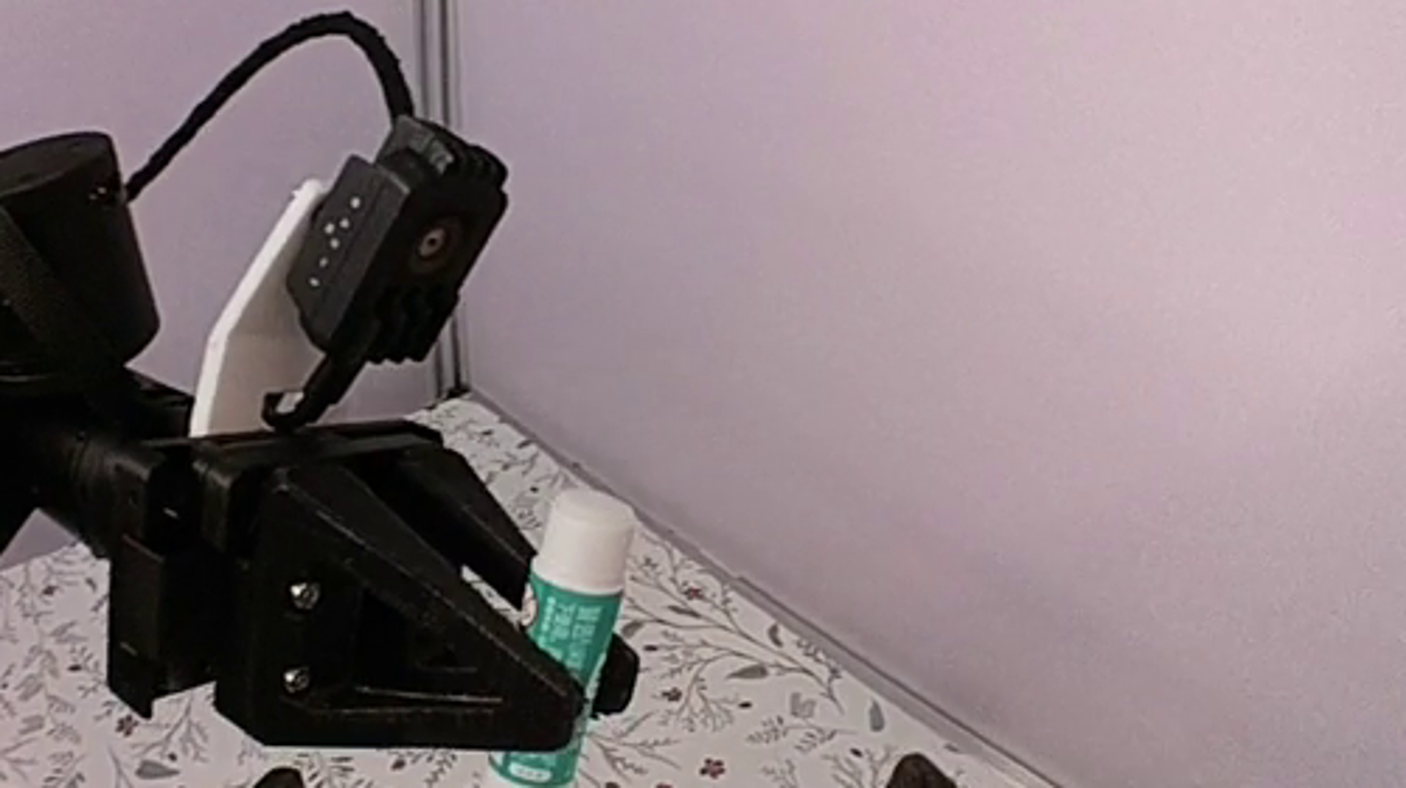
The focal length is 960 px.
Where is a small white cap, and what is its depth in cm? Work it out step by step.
Position in the image: (587, 539)
Edges: (574, 591), (601, 493)
Apparent span = √((601 - 574)² + (591 - 493)²) = 102 px
True span ≈ 2.0 cm
Distance from the camera = focal length · true span / apparent span = 960 · 2.0 / 102 = 18.8 cm
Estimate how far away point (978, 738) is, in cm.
60.0
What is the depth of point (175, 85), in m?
0.74
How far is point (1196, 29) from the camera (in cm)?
39.2
